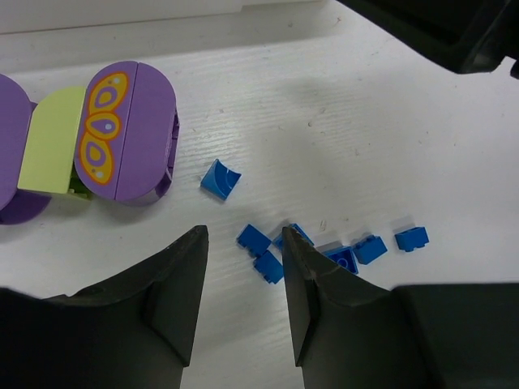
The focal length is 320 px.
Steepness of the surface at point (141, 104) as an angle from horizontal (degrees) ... 1 deg
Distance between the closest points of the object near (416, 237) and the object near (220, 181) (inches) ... 3.9 inches
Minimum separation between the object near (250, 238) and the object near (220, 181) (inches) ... 0.7 inches
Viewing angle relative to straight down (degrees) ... 13 deg
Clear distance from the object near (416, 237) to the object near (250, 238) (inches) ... 3.0 inches
